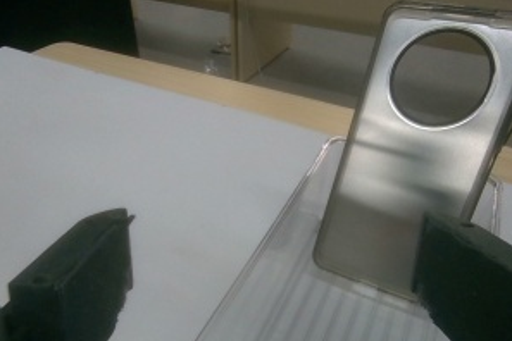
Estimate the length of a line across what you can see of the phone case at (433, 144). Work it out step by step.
Physical size: about 8.0 cm
Opposite edges: (353, 117), (492, 165)
Size in pixels = sqrt((492 - 353)^2 + (165 - 117)^2) = 147 px
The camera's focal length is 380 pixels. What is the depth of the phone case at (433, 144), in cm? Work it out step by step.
Distance from the camera = focal length * physical size / size in pixels = 380 * 8.0 / 147 = 20.7 cm
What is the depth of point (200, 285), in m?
0.246
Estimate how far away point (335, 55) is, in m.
2.091
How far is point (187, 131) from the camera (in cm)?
38.3
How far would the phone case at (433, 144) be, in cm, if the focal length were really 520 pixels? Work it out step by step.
Distance from the camera = focal length * physical size / size in pixels = 520 * 8.0 / 147 = 28.3 cm
